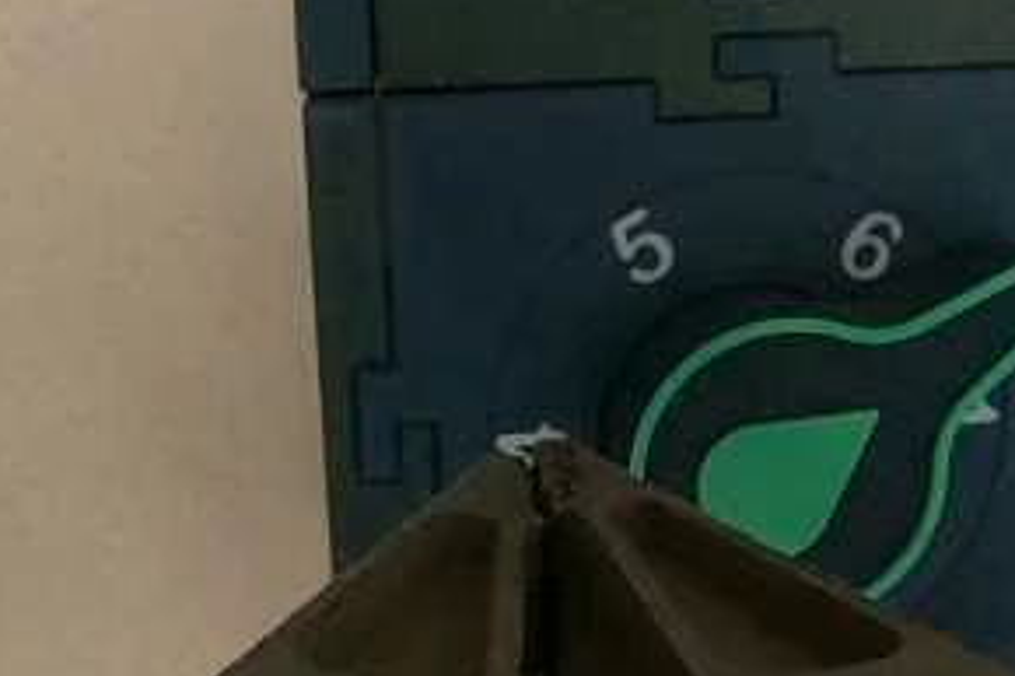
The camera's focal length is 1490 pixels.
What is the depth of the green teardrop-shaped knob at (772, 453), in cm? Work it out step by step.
Actual size ≈ 1.7 cm
Opposite edges: (731, 433), (846, 491)
Size in pixels = sqrt((846 - 731)^2 + (491 - 433)^2) = 129 px
Depth = focal length * actual size / size in pixels = 1490 * 1.7 / 129 = 19.6 cm
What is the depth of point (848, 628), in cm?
9.4
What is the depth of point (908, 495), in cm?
19.1
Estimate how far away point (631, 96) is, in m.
0.20
